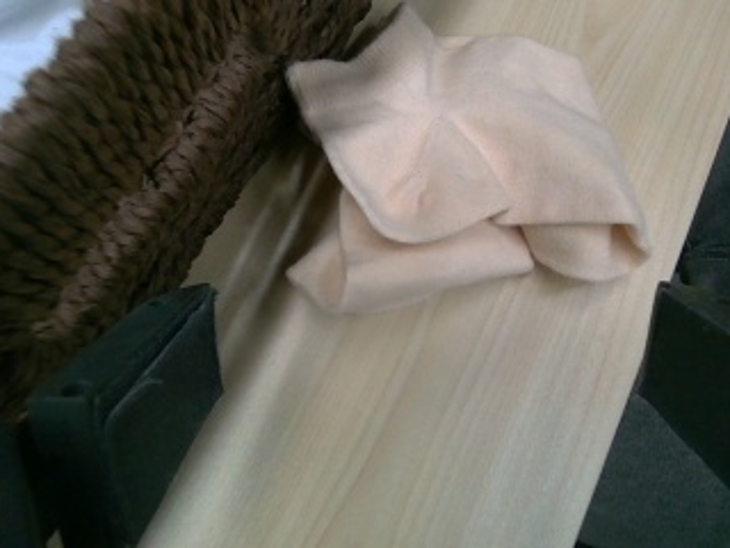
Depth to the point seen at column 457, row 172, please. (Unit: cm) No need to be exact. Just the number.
16

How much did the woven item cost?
The photo can't show its price.

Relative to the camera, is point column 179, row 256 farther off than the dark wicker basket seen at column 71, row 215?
Yes.

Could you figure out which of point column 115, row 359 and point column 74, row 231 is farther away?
point column 74, row 231

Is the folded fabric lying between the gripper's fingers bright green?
No, it's a pale peach colour.

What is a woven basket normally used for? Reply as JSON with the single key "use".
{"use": "holding or storing things"}

